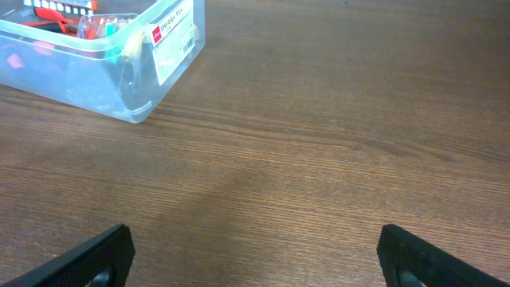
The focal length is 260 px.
Query: I'd like the distance from the camera to the container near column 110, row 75. (in centimeters)
Result: ~20.2 cm
Query: So is the container left of the fingers, or right of them?
Result: left
Query: How should the TCP move vertically in its camera image, up or down, to point straight at the container?
Result: up
